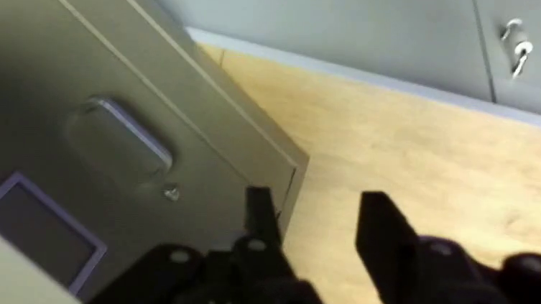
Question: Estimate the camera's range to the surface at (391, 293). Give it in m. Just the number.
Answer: 0.149

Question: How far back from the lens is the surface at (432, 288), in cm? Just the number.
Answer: 11.8

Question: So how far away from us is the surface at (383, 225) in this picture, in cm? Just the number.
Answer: 15.8

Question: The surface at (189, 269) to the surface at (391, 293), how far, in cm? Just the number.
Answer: 6.1

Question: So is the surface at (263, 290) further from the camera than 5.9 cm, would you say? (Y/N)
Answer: Y

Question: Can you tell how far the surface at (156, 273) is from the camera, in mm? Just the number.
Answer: 115

